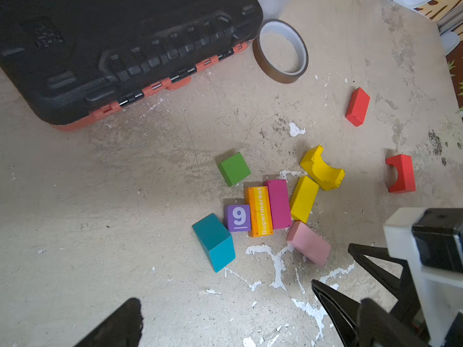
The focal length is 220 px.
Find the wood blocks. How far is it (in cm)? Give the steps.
Location: (258, 211)
Opposite edges: (256, 186), (261, 236)
Span in pixels = √((261 − 256)² + (236 − 186)²) = 50 px
Real span ≈ 5.9 cm
Depth = focal length × real span / span in pixels = 220 × 5.9 / 50 = 26.0 cm
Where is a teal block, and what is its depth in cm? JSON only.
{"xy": [214, 241], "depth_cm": 23.9}
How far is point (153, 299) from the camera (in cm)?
22.8
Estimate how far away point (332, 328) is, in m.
0.310
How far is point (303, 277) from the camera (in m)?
0.305
